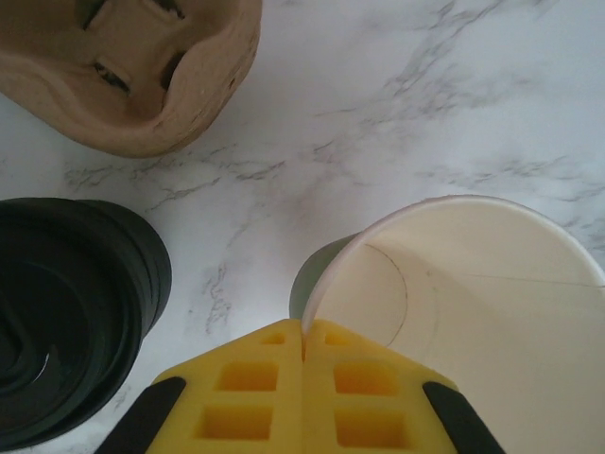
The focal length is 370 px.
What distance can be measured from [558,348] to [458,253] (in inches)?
1.64

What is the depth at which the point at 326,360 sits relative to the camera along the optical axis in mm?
71

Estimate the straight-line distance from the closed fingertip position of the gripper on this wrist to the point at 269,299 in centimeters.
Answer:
13.5

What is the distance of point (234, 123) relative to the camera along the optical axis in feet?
0.72

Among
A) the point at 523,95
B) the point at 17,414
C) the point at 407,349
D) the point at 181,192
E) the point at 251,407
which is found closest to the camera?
the point at 251,407

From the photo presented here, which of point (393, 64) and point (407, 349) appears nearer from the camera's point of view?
point (407, 349)

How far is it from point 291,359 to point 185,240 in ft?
0.54

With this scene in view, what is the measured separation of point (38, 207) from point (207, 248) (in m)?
0.10

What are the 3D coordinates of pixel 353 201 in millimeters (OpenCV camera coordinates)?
(32, -15, 231)

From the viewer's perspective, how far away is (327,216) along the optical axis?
229mm

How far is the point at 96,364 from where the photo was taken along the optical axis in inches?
5.10

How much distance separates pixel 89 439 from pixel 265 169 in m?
0.19

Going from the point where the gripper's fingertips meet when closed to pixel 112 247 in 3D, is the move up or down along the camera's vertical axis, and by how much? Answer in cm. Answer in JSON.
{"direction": "up", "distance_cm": 2.1}

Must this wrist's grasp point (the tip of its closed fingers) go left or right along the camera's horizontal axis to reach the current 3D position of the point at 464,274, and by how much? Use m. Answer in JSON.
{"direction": "right", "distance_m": 0.061}

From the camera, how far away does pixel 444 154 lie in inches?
9.35

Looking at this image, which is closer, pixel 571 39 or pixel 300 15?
pixel 300 15

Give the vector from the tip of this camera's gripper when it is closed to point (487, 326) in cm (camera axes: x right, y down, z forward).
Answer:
(6.7, 0.7, 3.9)

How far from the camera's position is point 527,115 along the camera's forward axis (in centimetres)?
24.4

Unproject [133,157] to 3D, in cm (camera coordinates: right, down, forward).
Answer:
(-7.2, -2.9, 15.9)

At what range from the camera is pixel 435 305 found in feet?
0.53

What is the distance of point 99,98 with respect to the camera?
15.7 centimetres

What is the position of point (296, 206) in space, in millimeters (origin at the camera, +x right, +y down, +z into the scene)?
(-3, -11, 226)

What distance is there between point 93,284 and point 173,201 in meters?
0.10

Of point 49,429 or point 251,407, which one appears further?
point 49,429

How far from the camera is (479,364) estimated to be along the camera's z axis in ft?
0.44

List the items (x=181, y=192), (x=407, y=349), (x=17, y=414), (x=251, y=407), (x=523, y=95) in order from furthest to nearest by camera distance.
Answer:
(x=523, y=95)
(x=181, y=192)
(x=407, y=349)
(x=17, y=414)
(x=251, y=407)

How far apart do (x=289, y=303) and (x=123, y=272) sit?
0.351ft
